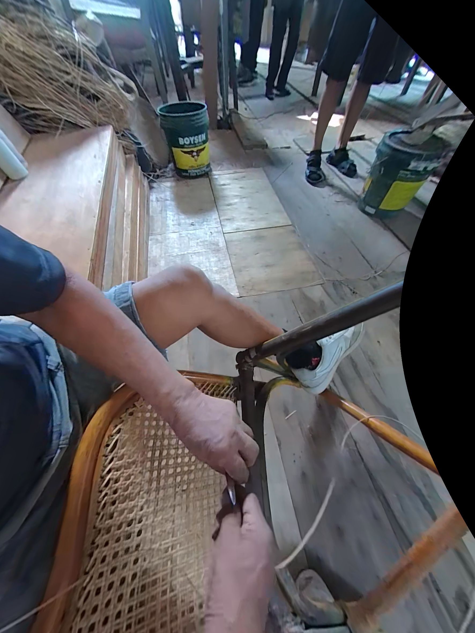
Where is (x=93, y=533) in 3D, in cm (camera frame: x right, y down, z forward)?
(-18.4, 27.7, 26.4)

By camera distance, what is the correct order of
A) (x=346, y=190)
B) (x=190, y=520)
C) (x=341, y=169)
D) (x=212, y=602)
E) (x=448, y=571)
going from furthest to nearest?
1. (x=341, y=169)
2. (x=346, y=190)
3. (x=448, y=571)
4. (x=190, y=520)
5. (x=212, y=602)

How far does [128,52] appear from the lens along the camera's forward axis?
1597 millimetres

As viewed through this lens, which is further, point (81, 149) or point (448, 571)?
point (81, 149)

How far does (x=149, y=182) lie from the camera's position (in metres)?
1.30

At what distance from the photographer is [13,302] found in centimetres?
20.7

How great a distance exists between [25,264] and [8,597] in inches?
13.88

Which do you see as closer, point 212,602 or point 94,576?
point 212,602

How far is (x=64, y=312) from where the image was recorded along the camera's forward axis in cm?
23.0

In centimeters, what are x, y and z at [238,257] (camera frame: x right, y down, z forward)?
(0.7, -29.6, 103.6)

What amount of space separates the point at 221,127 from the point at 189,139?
999mm

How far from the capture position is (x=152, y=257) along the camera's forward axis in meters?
1.02

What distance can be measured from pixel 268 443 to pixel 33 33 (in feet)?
6.12

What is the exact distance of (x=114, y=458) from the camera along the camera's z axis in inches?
11.92

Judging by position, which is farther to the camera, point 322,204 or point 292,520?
point 322,204

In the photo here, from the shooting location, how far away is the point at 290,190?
1.49 m

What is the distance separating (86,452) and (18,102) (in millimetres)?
1525

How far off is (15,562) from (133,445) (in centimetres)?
14.4

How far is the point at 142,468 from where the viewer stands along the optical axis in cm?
31.8

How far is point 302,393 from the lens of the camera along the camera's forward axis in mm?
691

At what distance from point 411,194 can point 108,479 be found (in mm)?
1659

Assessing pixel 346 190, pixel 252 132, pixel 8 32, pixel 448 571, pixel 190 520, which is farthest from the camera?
pixel 252 132

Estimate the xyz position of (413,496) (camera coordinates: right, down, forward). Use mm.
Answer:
(478, 489, 563)
